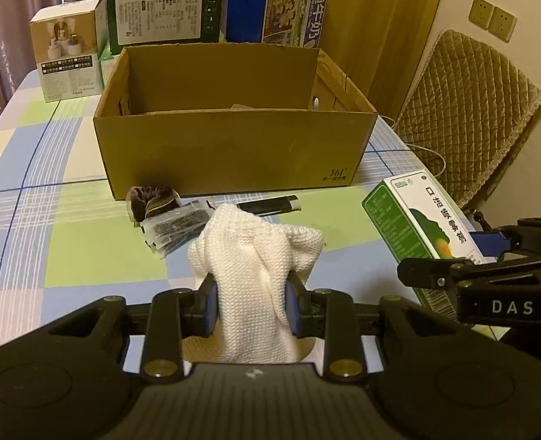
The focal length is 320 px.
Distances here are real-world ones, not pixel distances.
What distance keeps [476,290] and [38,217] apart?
0.460 meters

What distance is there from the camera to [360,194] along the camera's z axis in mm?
457

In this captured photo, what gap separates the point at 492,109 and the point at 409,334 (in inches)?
36.38

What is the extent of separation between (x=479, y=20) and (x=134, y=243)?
1.087 m

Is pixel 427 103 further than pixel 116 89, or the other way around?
pixel 427 103

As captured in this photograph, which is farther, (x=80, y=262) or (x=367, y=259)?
(x=367, y=259)

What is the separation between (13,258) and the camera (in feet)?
0.964

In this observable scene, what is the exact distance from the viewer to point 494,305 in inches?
4.51

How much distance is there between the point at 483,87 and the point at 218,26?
75.3 cm

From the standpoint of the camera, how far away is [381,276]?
36.6cm

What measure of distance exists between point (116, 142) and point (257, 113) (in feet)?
0.522

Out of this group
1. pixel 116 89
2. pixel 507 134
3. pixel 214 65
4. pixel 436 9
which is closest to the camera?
pixel 116 89

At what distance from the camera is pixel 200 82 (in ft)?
1.609

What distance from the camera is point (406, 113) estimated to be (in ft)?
3.302

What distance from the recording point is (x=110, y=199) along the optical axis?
38.1 centimetres

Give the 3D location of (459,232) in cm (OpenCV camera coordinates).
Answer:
(13.6, 1.1, 19.9)

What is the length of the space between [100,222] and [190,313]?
1.041 ft

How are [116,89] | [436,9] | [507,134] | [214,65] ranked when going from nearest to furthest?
1. [116,89]
2. [214,65]
3. [507,134]
4. [436,9]

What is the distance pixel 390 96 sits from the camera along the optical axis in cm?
106.8

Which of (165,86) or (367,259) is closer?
(367,259)

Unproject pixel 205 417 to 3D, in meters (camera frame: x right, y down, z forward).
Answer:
(-0.011, 0.036, 0.048)

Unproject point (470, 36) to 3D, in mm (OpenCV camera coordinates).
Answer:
(650, -564, 732)

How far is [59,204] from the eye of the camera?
0.360 m
